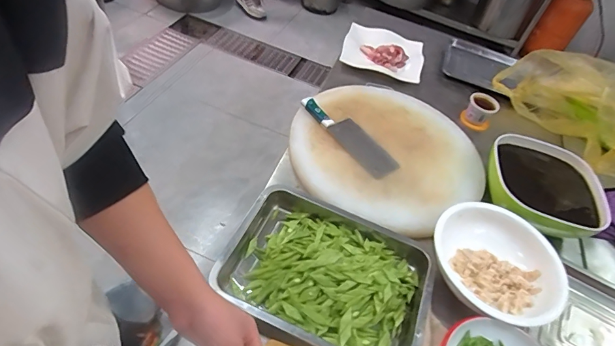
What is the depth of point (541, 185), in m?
0.87
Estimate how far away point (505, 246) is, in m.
0.73
